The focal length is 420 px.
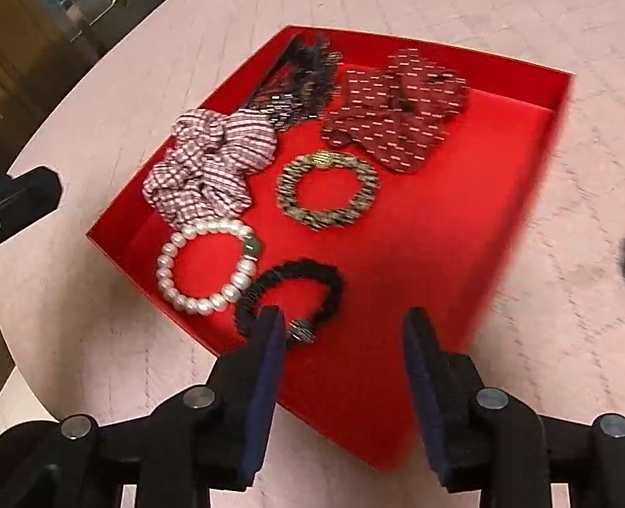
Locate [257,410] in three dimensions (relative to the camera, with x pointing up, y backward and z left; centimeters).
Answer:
(-3.3, -8.4, 1.2)

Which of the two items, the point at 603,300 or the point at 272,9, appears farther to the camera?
the point at 272,9

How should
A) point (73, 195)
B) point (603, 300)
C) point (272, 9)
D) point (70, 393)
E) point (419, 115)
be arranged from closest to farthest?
point (603, 300), point (419, 115), point (70, 393), point (73, 195), point (272, 9)

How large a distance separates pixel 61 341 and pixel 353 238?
234mm

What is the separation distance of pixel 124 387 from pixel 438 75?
0.906 feet

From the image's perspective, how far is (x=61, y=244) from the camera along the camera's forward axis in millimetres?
332

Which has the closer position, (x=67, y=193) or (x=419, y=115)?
(x=419, y=115)

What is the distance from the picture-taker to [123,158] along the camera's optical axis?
36.2 cm

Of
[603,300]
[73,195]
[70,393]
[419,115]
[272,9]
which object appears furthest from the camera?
[272,9]

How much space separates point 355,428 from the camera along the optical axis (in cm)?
17.9

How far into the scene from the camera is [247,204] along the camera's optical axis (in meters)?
0.26

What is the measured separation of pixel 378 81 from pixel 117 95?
1.193ft

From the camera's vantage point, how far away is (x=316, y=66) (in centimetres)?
27.0

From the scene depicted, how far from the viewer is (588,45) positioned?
0.800ft

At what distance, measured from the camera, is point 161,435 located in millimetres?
70

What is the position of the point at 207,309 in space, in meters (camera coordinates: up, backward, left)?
(-0.032, -0.230, 0.059)

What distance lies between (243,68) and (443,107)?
0.16 meters

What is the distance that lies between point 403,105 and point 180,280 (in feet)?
0.57

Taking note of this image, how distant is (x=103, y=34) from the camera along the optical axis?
83.5 cm

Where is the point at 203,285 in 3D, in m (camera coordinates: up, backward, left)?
(-0.020, -0.245, 0.065)

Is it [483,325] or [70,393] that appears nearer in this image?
[483,325]

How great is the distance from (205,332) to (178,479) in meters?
0.17

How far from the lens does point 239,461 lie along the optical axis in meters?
0.07
